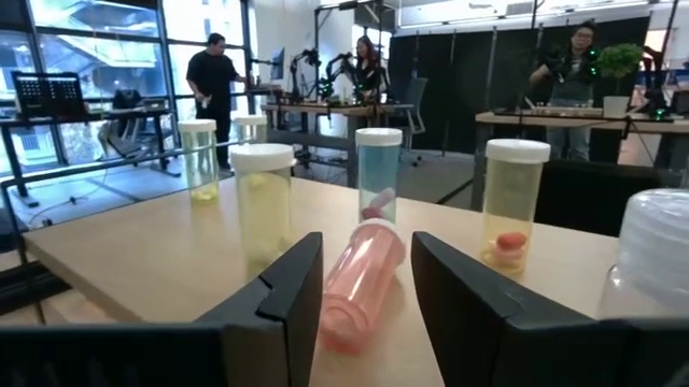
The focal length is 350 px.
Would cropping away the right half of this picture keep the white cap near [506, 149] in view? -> no
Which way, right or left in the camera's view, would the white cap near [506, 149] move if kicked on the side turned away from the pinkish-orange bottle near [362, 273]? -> left
